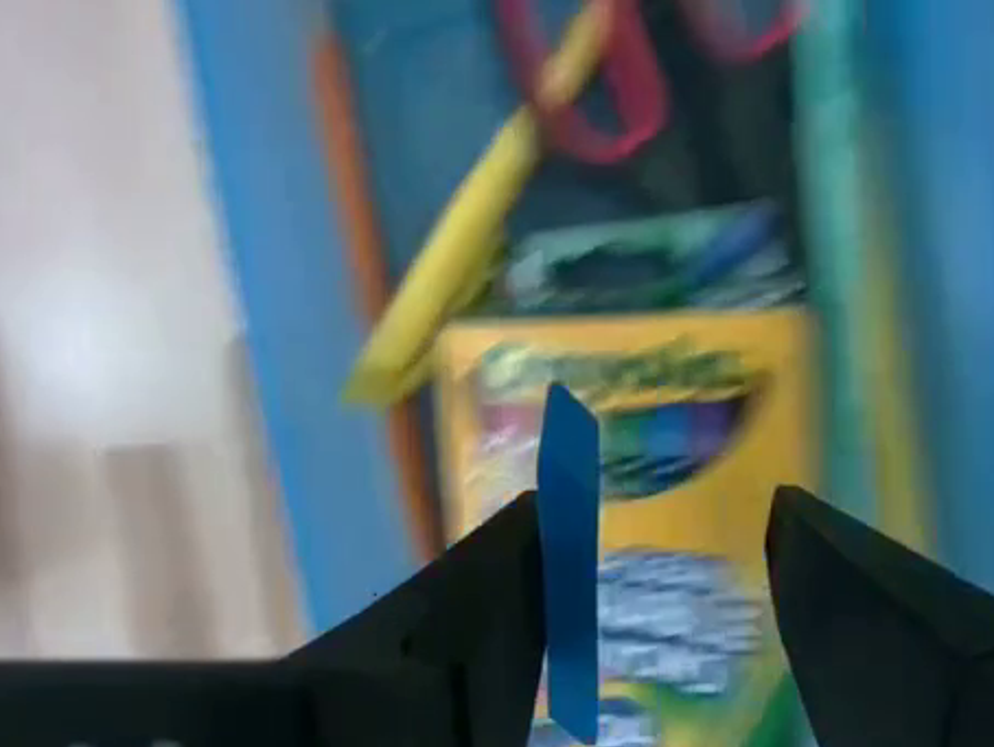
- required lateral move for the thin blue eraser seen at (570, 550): left
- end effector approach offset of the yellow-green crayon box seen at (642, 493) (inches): 0.9
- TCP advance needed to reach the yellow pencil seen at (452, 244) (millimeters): 68
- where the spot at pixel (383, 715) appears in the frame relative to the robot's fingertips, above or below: below
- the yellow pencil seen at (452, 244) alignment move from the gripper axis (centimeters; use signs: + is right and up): [-4.3, 3.1]
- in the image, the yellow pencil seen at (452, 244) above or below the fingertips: above
